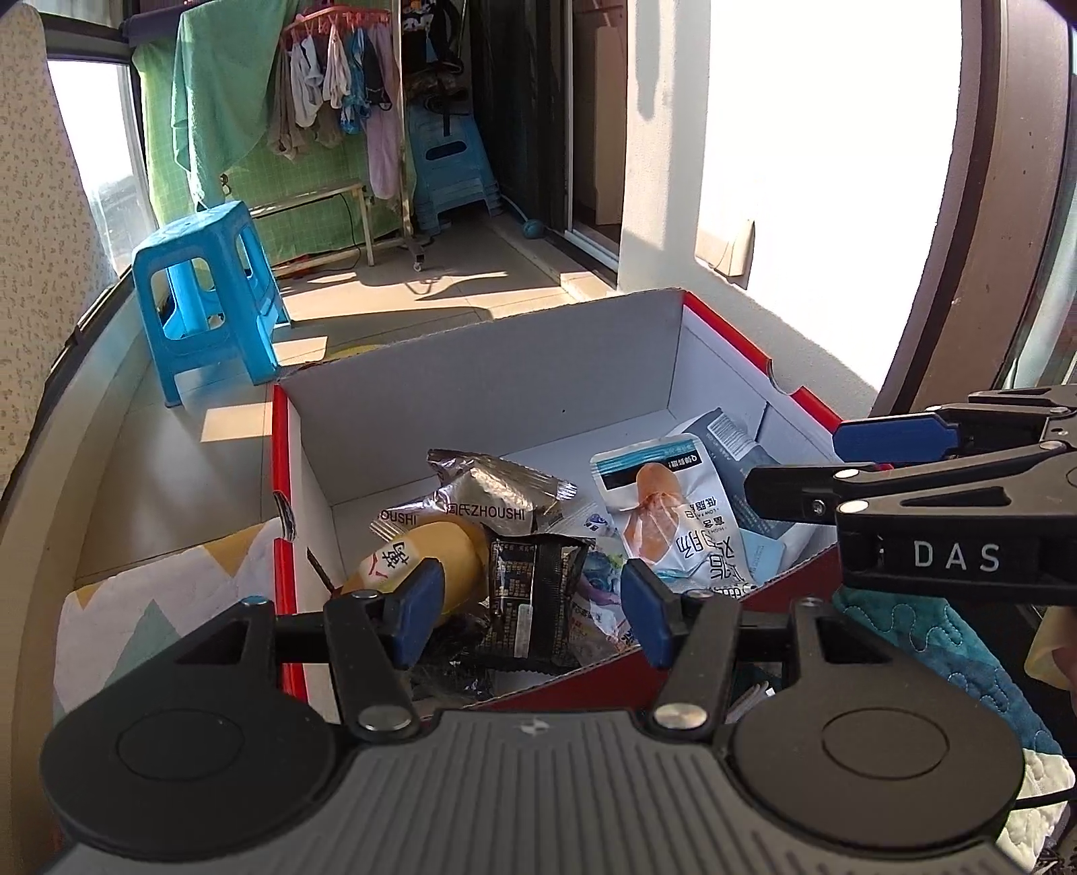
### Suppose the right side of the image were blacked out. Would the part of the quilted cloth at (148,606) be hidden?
no

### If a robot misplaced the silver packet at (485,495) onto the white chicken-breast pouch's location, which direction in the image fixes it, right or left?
left

